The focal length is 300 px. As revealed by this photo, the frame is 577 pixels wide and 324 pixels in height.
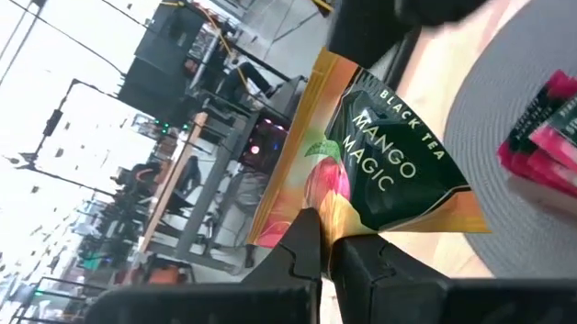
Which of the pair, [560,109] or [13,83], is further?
[13,83]

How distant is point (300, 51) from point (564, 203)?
3607 mm

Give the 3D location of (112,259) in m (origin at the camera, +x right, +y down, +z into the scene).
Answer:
(-1.840, 1.019, 3.101)

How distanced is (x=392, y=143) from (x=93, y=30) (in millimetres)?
3226

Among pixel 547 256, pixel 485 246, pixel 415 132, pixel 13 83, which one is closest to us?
pixel 415 132

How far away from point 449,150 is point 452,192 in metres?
0.277

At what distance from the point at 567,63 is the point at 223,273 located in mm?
2984

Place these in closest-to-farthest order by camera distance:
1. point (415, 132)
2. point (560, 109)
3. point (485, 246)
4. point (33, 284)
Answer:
point (415, 132), point (560, 109), point (485, 246), point (33, 284)

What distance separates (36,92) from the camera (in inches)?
98.89

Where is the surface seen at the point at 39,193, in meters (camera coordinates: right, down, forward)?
(-2.288, 0.287, 2.724)

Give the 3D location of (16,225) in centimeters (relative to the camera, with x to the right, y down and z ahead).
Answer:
(-250.9, 58.6, 274.8)

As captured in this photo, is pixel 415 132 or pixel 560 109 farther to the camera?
pixel 560 109

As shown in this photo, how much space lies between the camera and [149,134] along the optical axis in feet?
9.388

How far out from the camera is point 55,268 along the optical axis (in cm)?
294.8

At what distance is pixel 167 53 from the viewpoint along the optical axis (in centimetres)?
244.9

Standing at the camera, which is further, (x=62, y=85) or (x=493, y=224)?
(x=62, y=85)

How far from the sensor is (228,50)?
104.17 inches

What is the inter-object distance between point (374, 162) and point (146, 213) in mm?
3299

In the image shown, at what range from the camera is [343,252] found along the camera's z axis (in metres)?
0.076

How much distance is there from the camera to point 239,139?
2.480 m

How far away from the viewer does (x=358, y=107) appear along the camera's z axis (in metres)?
0.095

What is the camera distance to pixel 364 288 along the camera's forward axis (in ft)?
0.201

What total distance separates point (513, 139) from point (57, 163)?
3.353m
